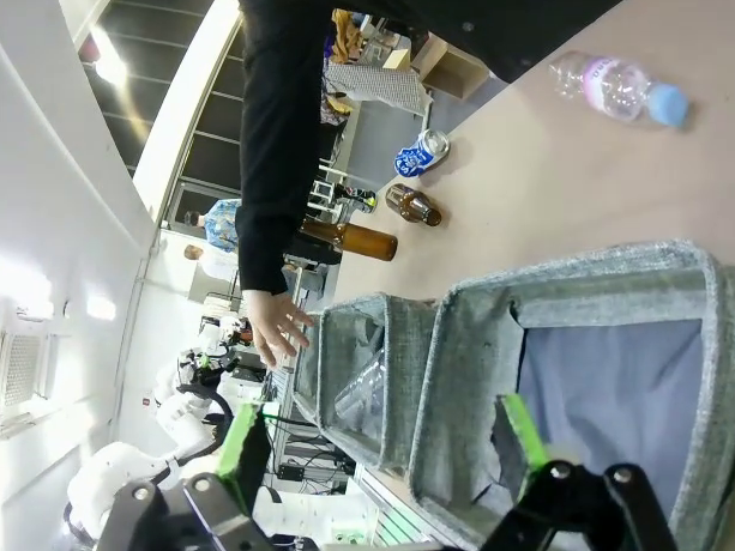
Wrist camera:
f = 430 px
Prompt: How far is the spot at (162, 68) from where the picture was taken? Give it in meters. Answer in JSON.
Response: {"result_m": 5.286}

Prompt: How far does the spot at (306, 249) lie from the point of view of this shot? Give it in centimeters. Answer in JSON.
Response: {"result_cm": 462.1}

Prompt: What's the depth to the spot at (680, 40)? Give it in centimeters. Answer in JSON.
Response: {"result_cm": 26.8}

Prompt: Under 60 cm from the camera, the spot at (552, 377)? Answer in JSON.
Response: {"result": true}

